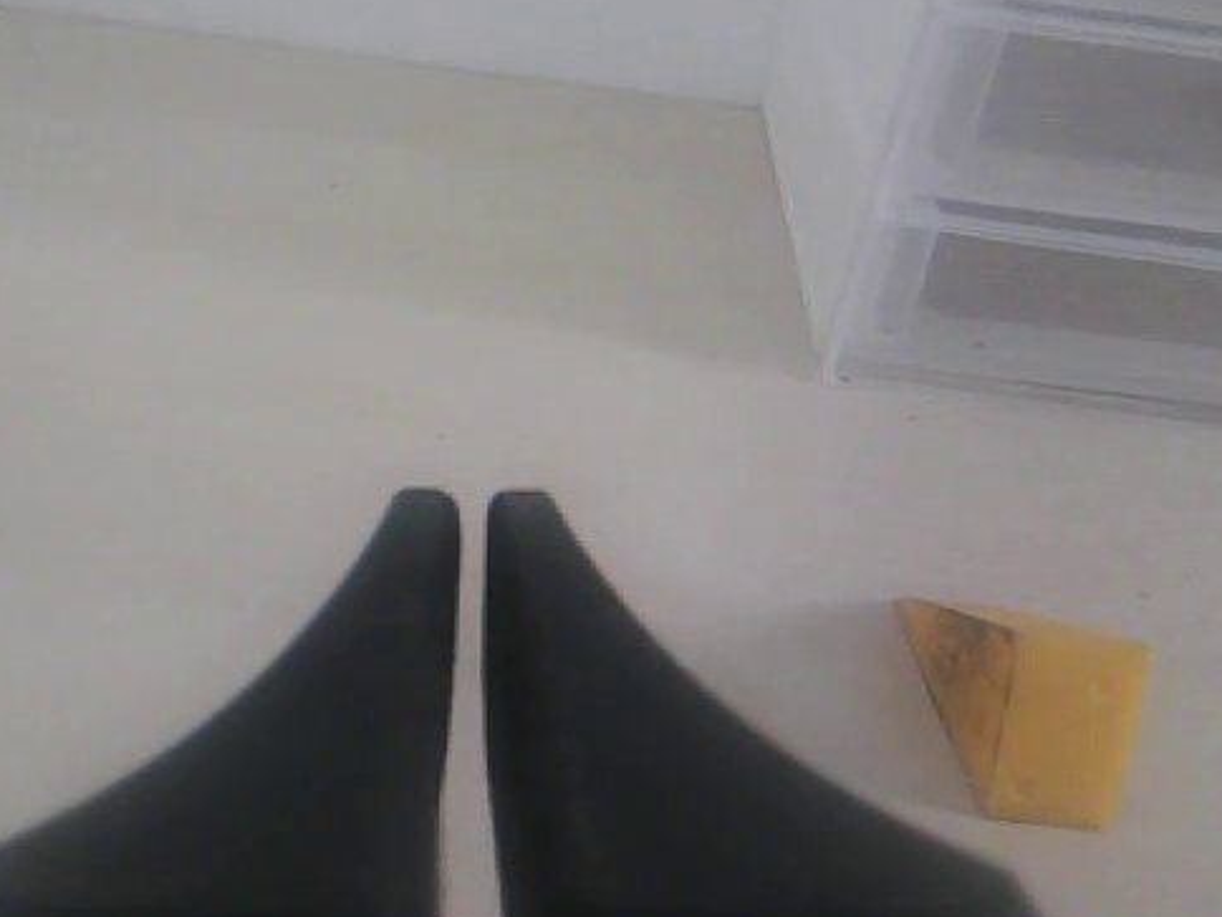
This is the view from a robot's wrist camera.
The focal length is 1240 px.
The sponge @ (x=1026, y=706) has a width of 5.2 cm.
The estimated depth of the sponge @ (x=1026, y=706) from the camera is 30.9 cm.
